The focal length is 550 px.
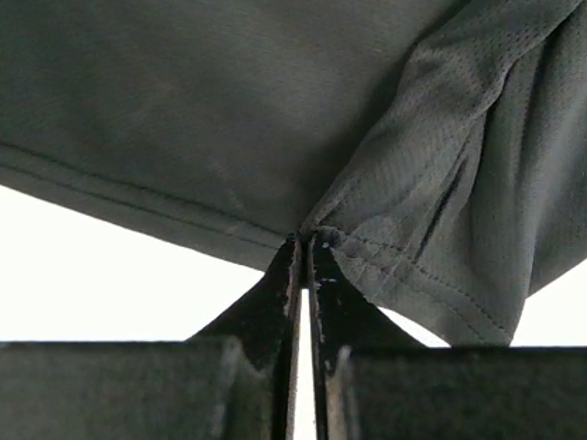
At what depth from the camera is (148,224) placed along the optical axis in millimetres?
160

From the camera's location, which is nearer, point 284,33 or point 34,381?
point 34,381

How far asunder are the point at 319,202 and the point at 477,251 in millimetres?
52

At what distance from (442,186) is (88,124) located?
0.093 meters

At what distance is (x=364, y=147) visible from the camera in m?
0.140

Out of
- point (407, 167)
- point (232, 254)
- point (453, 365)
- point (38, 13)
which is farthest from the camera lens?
point (232, 254)

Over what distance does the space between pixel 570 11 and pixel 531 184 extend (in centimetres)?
4.7

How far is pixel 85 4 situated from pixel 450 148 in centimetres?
9.2

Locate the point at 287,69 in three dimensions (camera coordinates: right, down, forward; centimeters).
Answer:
(-0.1, -3.6, 12.9)

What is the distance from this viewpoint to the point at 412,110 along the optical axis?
0.132m

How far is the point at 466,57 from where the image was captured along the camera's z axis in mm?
122

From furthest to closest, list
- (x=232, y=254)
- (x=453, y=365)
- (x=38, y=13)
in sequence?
(x=232, y=254) > (x=38, y=13) > (x=453, y=365)

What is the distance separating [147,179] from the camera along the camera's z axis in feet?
0.492

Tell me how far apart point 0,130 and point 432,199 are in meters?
0.112

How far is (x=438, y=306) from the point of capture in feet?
0.574

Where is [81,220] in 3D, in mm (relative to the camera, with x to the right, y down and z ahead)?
(-61, 0, 161)

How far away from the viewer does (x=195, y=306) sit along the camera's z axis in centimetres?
19.3

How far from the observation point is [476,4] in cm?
11.7

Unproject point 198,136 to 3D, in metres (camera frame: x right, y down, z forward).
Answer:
(-0.024, -0.022, 0.141)

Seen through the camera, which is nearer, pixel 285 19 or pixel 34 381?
pixel 34 381

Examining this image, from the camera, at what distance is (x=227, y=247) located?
16.9 centimetres

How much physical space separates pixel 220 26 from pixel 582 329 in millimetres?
189
